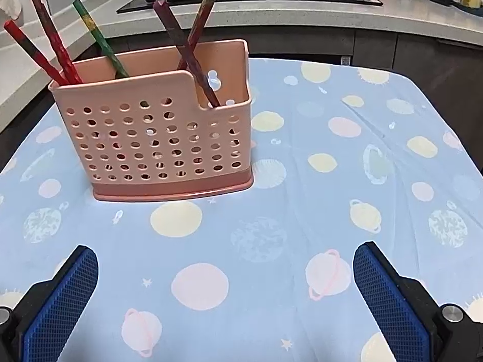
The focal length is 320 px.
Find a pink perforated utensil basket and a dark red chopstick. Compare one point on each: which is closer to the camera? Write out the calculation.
Pink perforated utensil basket: pixel (147, 134), depth ≈ 28.3 cm
Dark red chopstick: pixel (14, 30), depth ≈ 19.1 cm
Depths: 19.1 < 28.3
Answer: dark red chopstick
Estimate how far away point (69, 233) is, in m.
0.303
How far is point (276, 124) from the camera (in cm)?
42.7
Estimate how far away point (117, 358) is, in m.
0.206
